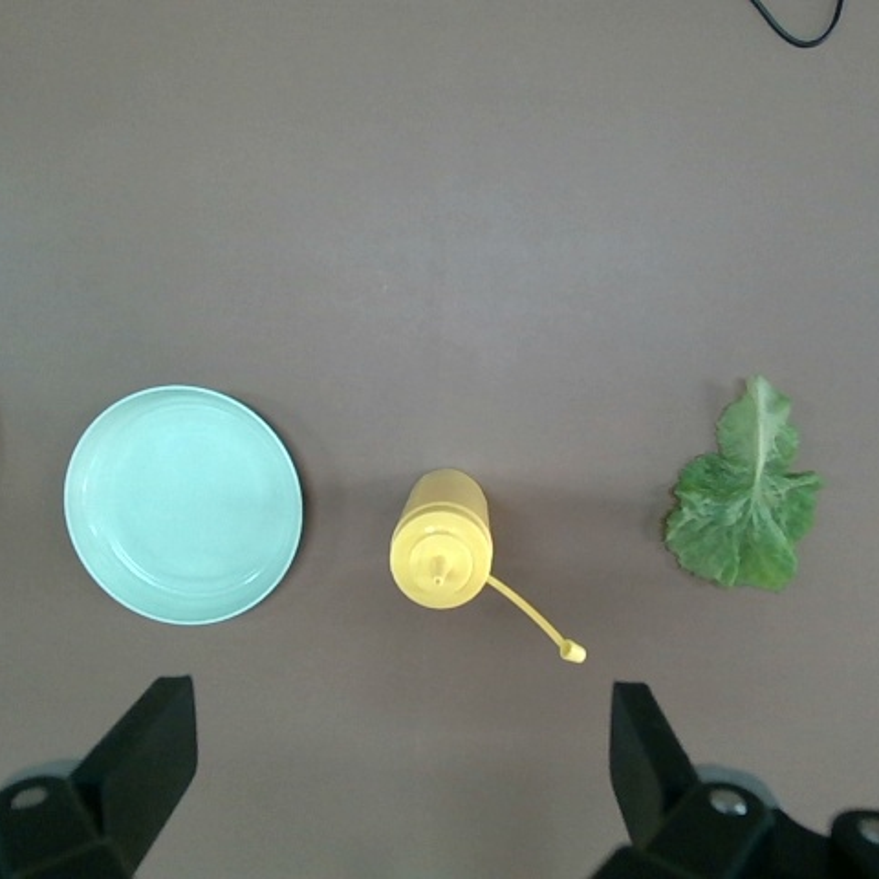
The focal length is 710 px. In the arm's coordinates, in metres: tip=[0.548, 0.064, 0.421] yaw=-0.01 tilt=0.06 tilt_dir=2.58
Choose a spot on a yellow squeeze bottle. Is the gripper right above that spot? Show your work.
Yellow squeeze bottle: pixel (442, 541)
Where the gripper would land: (464, 477)
Error right in the picture: about -0.009 m
Error up in the picture: about -0.020 m
Picture right, in the arm's axes = (cos(yaw), sin(yaw)) = (cos(-0.01), sin(-0.01)) = (1.000, -0.010)
Picture up, in the arm's axes = (-sin(yaw), cos(yaw)) = (0.010, 1.000)
Move = error right * picture right + error up * picture up = -0.009 * (1.000, -0.010) + (-0.020) * (0.010, 1.000) = (-0.009, -0.020) m
Target = tip + move = (0.548, 0.064) + (-0.009, -0.020) = (0.539, 0.044) m
Distance to move = sqrt((-0.009)^2 + (-0.020)^2) = 0.022 m
Lined up (within 0.02 m)? 0.022 >= 0.02, so no
